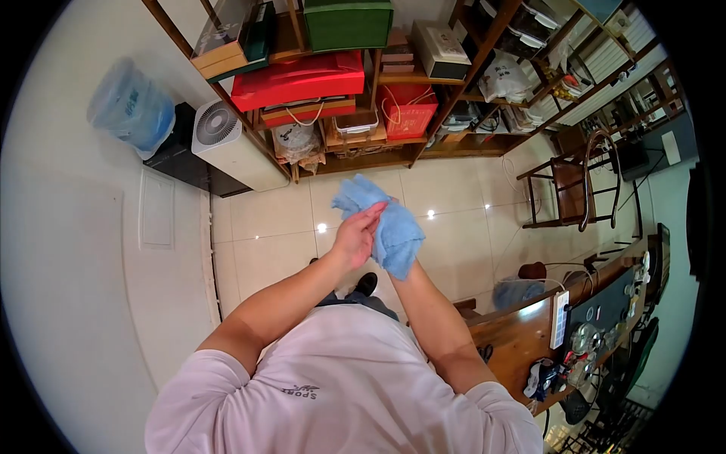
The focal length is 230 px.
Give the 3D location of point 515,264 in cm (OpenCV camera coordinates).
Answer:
(132.1, 33.7, 151.2)

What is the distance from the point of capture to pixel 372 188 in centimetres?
52.6

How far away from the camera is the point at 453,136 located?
1381mm

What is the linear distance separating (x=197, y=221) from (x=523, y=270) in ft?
8.077

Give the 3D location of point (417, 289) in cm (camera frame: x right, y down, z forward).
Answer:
(12.6, 13.0, 42.5)

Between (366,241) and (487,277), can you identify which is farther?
(487,277)

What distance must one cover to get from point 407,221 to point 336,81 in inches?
16.56

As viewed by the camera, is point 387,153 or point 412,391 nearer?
point 412,391

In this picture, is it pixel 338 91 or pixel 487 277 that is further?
pixel 487 277

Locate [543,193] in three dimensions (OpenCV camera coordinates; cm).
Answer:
(168.9, -25.8, 152.1)

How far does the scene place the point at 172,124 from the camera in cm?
71.0

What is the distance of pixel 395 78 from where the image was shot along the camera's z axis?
0.643 m

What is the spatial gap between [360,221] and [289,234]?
1.108 m

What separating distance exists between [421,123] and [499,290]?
131.8 cm

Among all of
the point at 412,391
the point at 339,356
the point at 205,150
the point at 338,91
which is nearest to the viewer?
the point at 412,391

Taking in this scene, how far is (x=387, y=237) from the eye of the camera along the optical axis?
1.523 ft

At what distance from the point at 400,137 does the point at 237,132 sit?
746 millimetres

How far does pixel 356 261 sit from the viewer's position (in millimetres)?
458

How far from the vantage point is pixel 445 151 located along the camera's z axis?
4.803 feet

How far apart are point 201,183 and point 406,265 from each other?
1.536 m

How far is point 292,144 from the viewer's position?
3.302 feet

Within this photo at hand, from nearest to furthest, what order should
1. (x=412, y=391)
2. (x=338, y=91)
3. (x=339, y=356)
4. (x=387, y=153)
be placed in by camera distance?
1. (x=412, y=391)
2. (x=339, y=356)
3. (x=338, y=91)
4. (x=387, y=153)

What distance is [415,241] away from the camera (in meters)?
0.468
